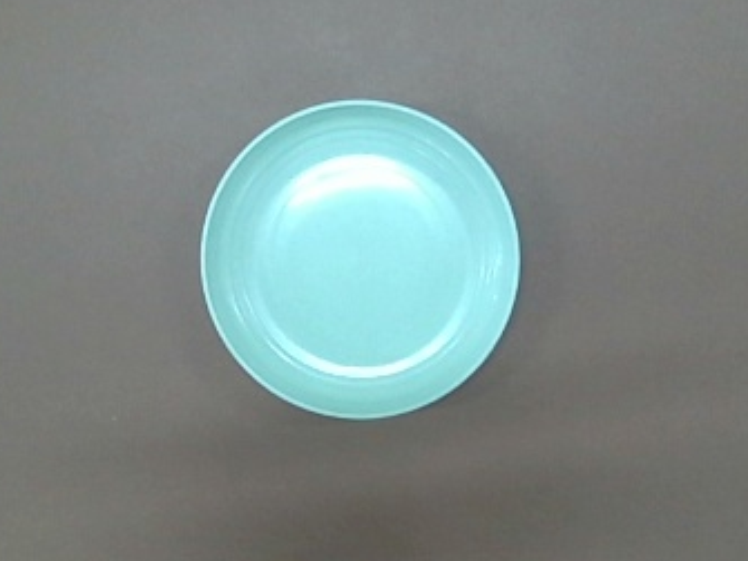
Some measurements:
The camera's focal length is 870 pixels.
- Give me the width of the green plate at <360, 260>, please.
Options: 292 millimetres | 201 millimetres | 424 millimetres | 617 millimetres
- 201 millimetres
